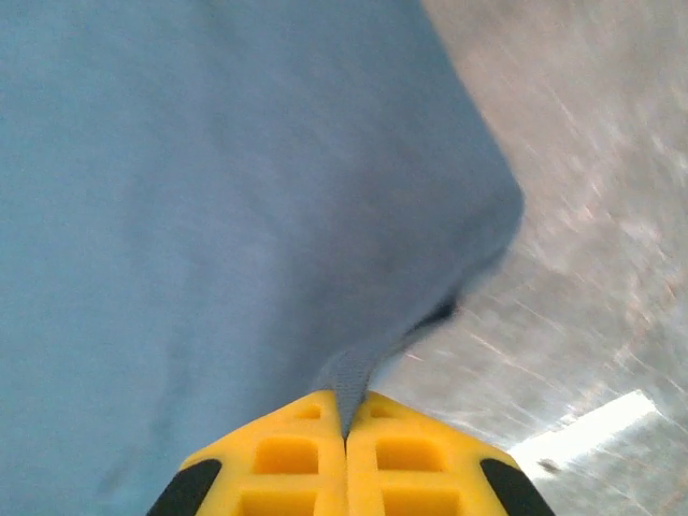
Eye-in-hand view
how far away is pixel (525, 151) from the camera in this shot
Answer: Around 6.3 in.
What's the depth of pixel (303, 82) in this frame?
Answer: Around 7.0 in.
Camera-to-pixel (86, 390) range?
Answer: Around 9.1 in.
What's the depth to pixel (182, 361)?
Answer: Around 8.4 in.
